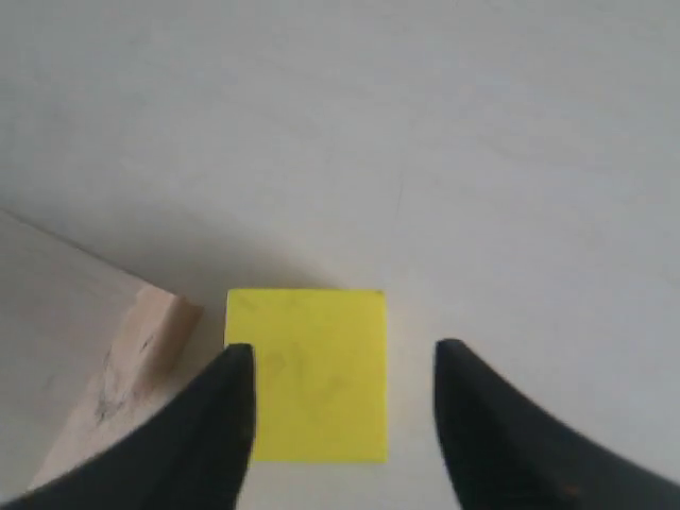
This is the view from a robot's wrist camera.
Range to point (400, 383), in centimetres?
24 cm

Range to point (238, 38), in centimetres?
29 cm

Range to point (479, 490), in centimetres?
9 cm

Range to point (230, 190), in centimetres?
27 cm

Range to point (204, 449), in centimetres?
8 cm

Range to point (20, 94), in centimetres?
29 cm

